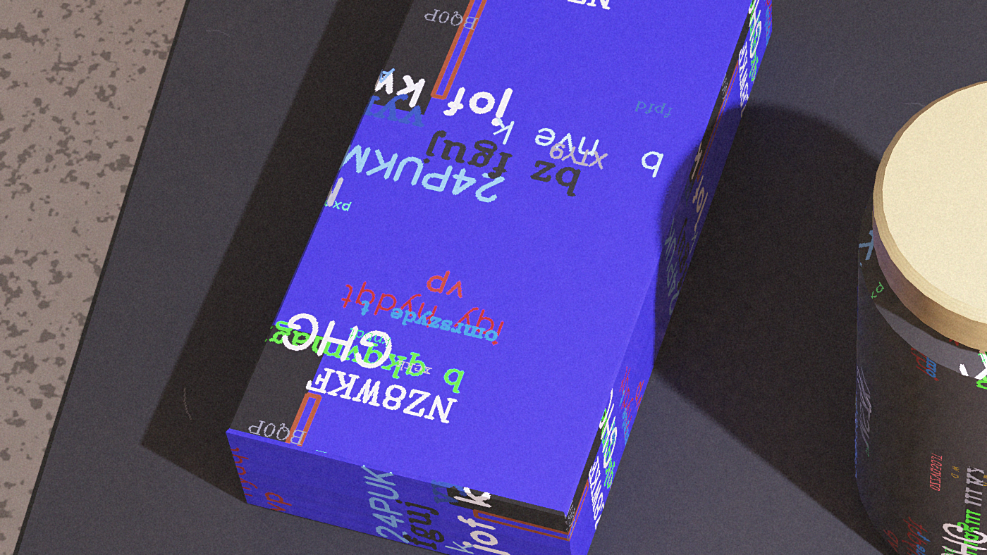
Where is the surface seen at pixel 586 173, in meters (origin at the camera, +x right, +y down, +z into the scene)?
(0.024, -0.026, 0.805)

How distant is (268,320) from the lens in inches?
32.80

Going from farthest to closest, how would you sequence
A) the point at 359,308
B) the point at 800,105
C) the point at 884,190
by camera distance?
the point at 800,105 > the point at 359,308 > the point at 884,190

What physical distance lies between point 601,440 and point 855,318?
0.087 metres

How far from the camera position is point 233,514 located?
31.55 inches

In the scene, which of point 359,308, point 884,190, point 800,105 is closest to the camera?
point 884,190

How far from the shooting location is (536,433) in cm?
76.4

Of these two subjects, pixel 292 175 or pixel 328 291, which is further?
pixel 292 175

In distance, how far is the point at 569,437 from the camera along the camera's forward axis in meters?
0.763

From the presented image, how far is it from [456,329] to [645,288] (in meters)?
0.048

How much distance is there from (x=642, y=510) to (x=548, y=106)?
0.355ft

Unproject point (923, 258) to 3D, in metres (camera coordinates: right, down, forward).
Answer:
(0.093, -0.004, 0.680)

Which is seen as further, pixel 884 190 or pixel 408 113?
pixel 408 113

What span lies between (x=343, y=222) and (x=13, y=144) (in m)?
1.037

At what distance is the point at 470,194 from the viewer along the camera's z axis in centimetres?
80.5

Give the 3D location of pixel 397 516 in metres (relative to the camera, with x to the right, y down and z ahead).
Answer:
(-0.024, 0.059, 0.780)

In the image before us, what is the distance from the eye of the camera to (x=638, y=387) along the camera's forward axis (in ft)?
2.628

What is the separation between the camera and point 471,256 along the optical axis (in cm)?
79.4

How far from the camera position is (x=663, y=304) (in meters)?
0.809

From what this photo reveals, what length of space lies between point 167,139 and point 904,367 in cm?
25.3

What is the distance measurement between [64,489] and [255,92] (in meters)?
0.132

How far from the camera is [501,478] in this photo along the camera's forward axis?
0.758 metres
